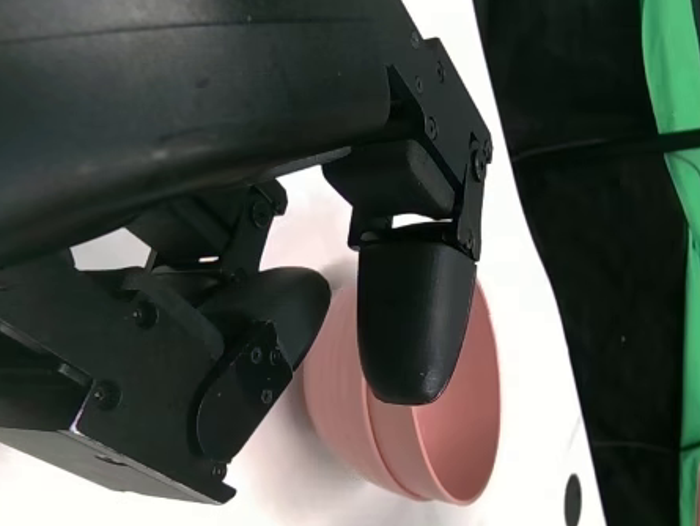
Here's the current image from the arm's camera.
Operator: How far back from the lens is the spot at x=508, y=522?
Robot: 491 mm
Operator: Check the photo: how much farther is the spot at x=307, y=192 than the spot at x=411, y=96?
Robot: 212 mm
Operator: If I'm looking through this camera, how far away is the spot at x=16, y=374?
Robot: 90 mm
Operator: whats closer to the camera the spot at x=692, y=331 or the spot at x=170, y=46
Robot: the spot at x=170, y=46
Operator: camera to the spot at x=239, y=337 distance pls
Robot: 115 mm
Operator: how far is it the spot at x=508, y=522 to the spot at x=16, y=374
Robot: 480 mm
